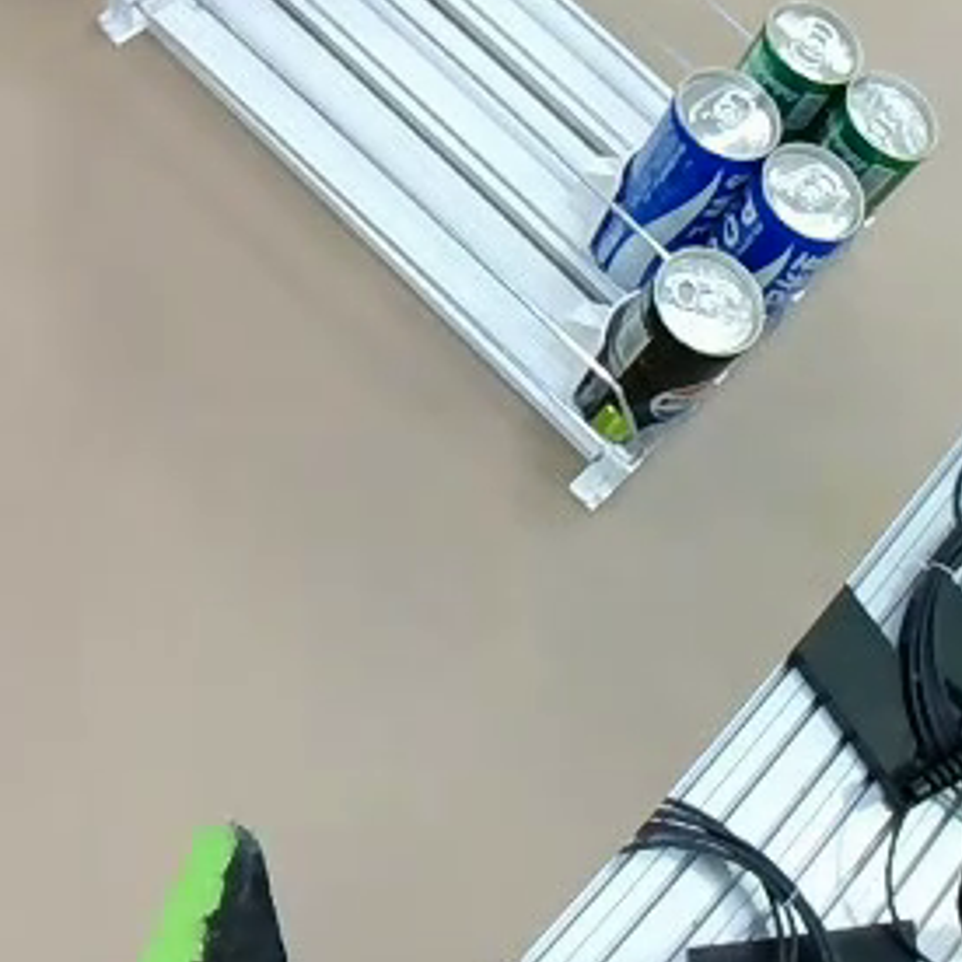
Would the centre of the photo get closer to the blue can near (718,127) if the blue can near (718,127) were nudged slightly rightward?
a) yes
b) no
b

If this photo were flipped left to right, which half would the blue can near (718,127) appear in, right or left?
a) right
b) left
b

